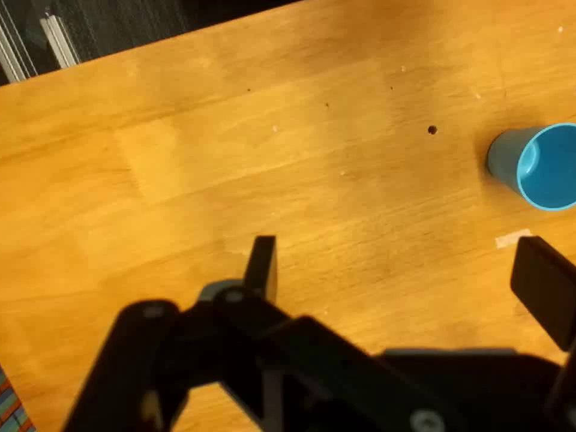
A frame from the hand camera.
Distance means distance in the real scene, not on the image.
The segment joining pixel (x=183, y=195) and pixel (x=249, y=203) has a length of 2.7 inches.
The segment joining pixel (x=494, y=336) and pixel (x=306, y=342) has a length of 19.1 inches.
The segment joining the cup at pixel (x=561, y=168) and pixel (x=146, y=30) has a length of 46.4 inches.
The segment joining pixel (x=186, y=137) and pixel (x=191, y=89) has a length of 1.9 inches.
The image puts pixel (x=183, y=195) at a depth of 18.2 inches.
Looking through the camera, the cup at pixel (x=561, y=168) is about 16.3 inches away.
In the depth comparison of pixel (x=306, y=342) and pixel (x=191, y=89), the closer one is pixel (x=306, y=342).
